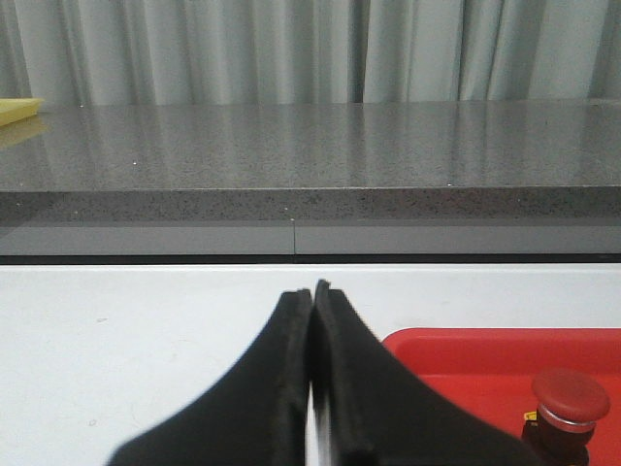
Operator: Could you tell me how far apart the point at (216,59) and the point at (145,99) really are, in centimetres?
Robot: A string stretched from the point at (216,59) to the point at (145,99) would measure 21.7 centimetres.
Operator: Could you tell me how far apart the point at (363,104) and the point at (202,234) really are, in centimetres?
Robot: A string stretched from the point at (363,104) to the point at (202,234) would measure 63.3 centimetres.
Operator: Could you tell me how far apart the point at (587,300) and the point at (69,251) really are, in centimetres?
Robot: A string stretched from the point at (587,300) to the point at (69,251) would measure 59.0 centimetres.
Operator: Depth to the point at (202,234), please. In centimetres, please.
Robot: The point at (202,234) sits 57.5 centimetres from the camera.
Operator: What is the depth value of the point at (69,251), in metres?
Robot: The point at (69,251) lies at roughly 0.595 metres from the camera.
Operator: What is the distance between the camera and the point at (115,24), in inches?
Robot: Seen from the camera, the point at (115,24) lies at a depth of 43.0 inches.
